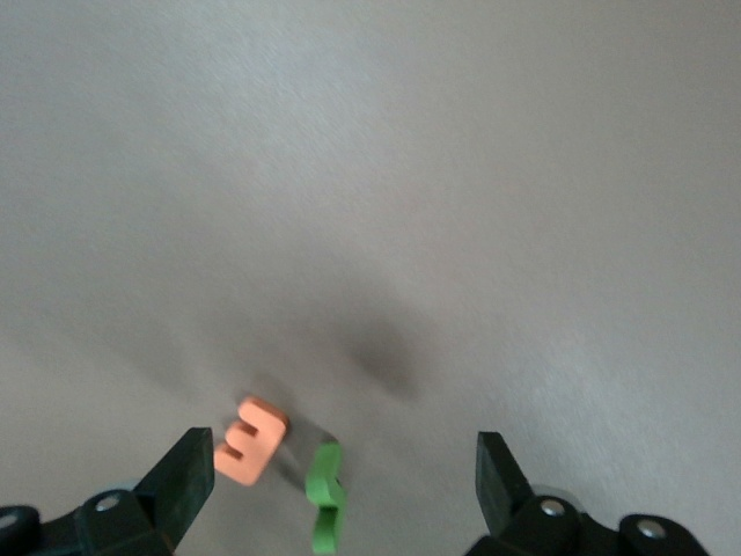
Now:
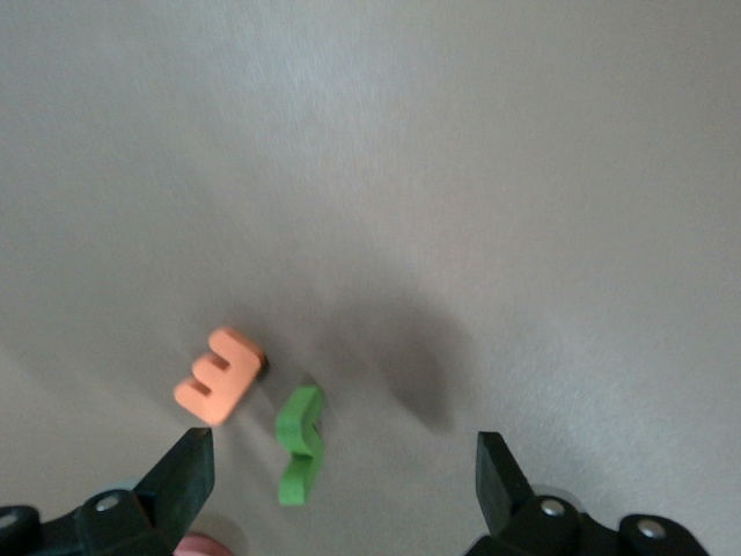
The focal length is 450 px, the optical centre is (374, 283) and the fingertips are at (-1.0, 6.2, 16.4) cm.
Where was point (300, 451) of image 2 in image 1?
[326, 503]
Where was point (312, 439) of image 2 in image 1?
[335, 491]
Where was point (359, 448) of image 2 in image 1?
[377, 493]
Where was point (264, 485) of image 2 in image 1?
[298, 538]
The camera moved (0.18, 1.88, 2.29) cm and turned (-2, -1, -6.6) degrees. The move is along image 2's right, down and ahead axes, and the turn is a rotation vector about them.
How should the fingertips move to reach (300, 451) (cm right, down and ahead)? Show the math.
Same point in image 1: (326, 503)
Lens distortion: small, but the shift is too small to rely on once the turn is undone
Estimated depth ≈ 14.9 cm
Right of the camera = (x − centre x) × depth ÷ focal length = (300 − 374) × 14.9 ÷ 450 = -2.5 cm
Down from the camera = (y − centre y) × depth ÷ focal length = (451 − 283) × 14.9 ÷ 450 = 5.6 cm
From the fingertips = (right, down, depth) − fingertips = (-2.5, 5.6, 14.9) − (-1.0, 6.2, 16.4) = (-1.5, -0.6, -1.5) cm
Would the fingertips close on that exact spot? yes
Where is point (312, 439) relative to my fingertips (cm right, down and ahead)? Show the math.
Same point in image 1: (335, 491)
Lens distortion: small
Corrected for the turn = (335, 491) rotated by (2, 1, 6.6) degrees = (321, 467)
Disparity in y = 467 − 439 = 28 px
Pixels from centre = 467 − 283 = 184 px
Depth = (focal length × move down − pixels from centre × move ahead) ÷ disparity = (450 × 1.88 − 184 × 2.29) ÷ 28 = (846 − 421.36) ÷ 28 = 424.64 ÷ 28 = 15.2 cm
Right of the camera = (x − centre x) × depth ÷ focal length = (312 − 374) × 15.2 ÷ 450 = -2.1 cm
Down from the camera = (y − centre y) × depth ÷ focal length = (439 − 283) × 15.2 ÷ 450 = 5.3 cm
From the fingertips = (right, down, depth) − fingertips = (-2.1, 5.3, 15.2) − (-1.0, 6.2, 16.4) = (-1.1, -0.9, -1.2) cm
Would the fingertips close on that exact spot? maybe
